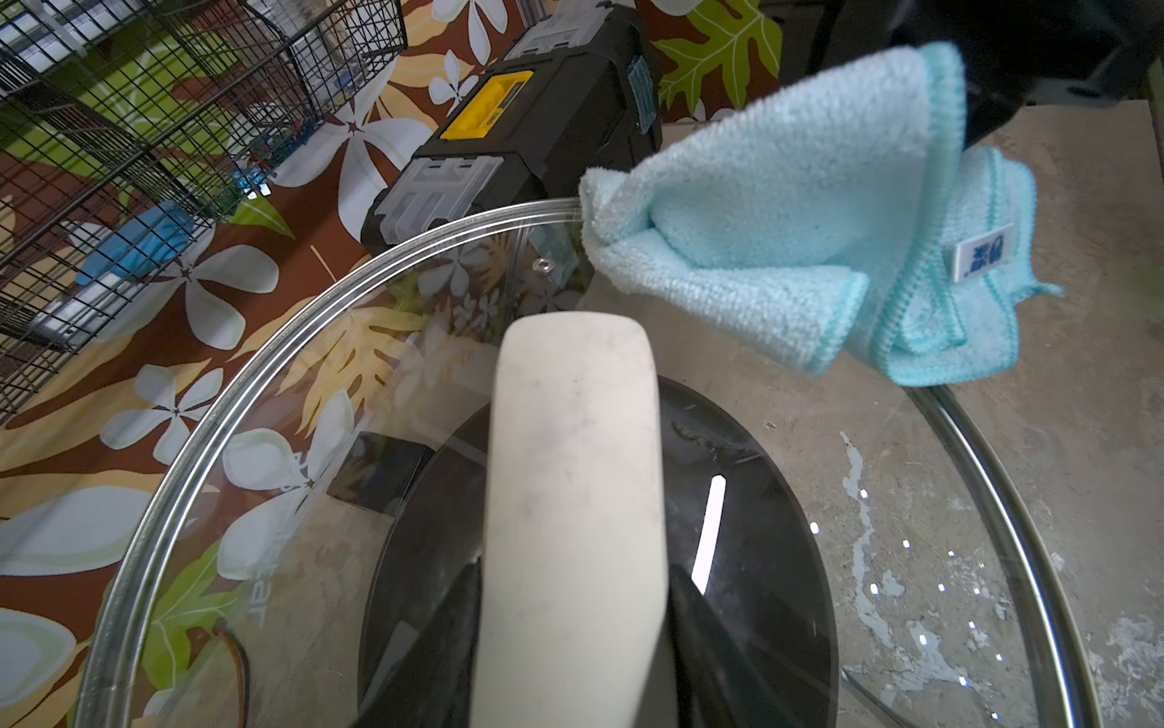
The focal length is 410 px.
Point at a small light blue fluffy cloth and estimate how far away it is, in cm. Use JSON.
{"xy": [794, 223], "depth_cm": 11.9}
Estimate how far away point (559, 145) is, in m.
0.410
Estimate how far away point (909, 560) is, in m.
0.285
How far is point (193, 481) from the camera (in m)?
0.147
